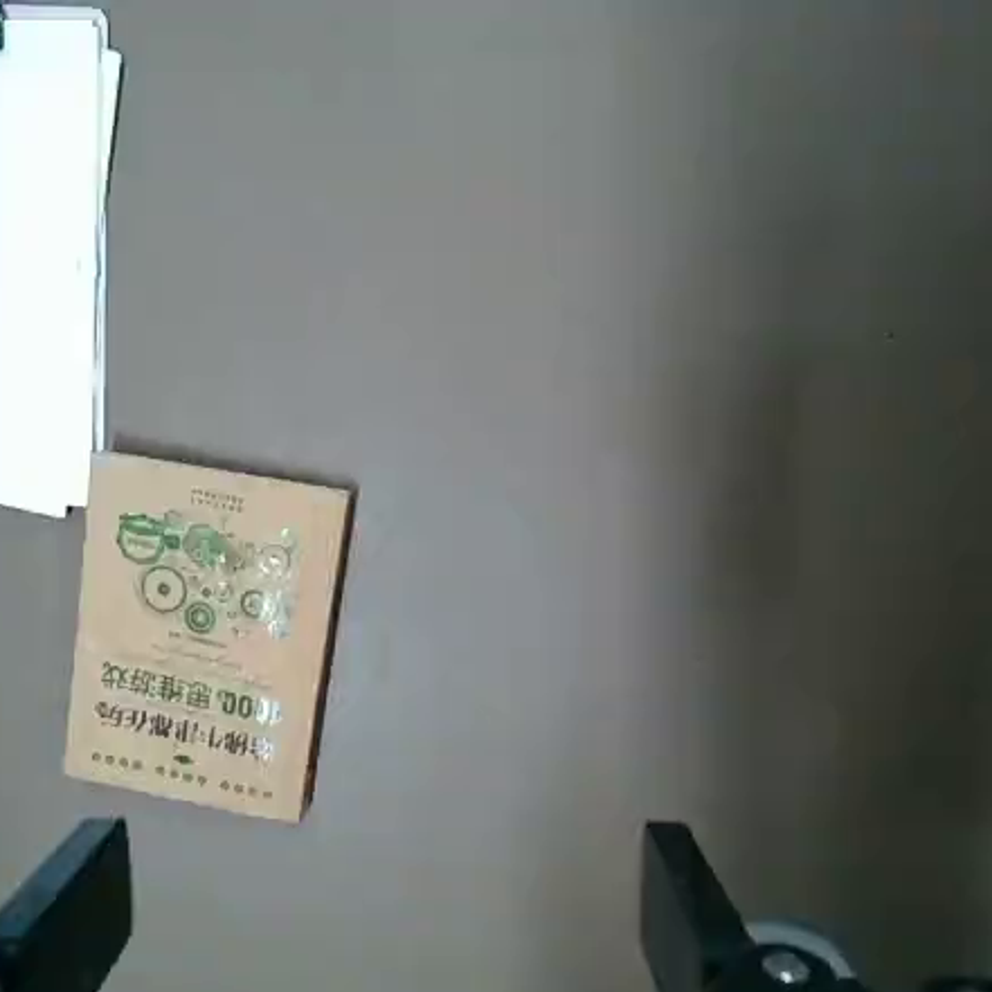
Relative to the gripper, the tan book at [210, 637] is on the left.
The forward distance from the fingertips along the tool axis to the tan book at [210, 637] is 0.42 m.
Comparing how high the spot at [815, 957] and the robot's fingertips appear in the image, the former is lower.
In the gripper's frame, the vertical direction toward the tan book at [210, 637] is down.
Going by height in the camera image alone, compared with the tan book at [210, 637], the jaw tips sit lower.
